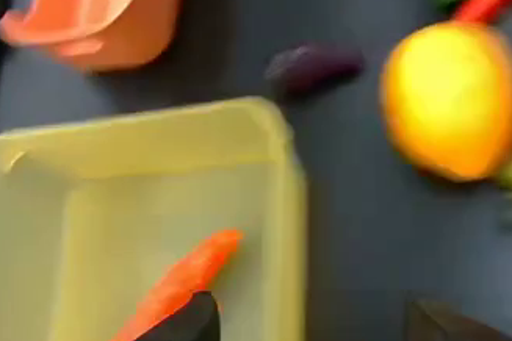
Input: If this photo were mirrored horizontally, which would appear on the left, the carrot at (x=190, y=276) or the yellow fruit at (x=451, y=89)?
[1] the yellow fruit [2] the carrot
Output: 1
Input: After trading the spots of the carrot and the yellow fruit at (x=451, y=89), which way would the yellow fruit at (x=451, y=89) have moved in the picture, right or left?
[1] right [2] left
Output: 2
